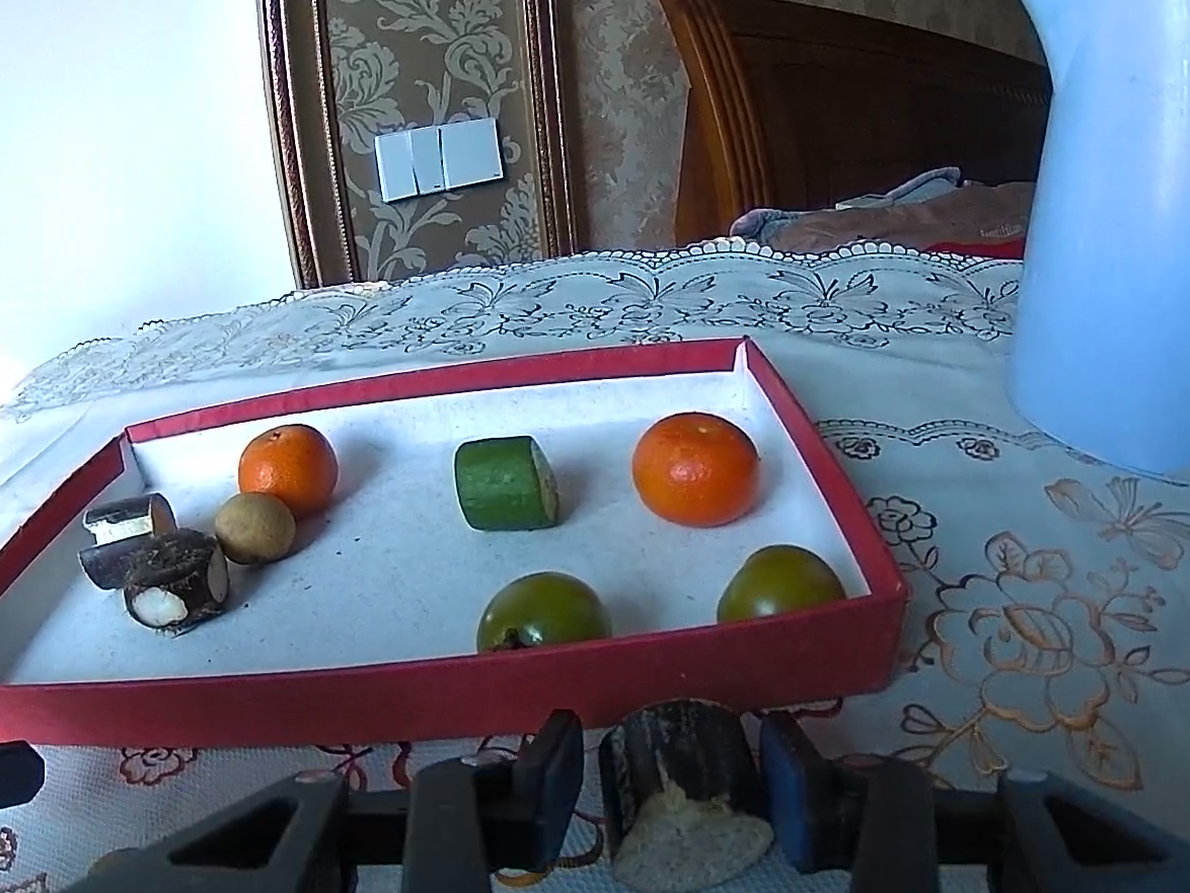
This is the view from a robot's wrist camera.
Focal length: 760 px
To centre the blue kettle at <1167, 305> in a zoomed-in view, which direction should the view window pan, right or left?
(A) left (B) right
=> (B)
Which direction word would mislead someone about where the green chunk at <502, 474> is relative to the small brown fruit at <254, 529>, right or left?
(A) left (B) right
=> (A)
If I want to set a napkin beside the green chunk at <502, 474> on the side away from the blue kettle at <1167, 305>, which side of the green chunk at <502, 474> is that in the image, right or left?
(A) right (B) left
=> (B)
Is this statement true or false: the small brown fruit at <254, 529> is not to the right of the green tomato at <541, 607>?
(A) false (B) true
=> (B)
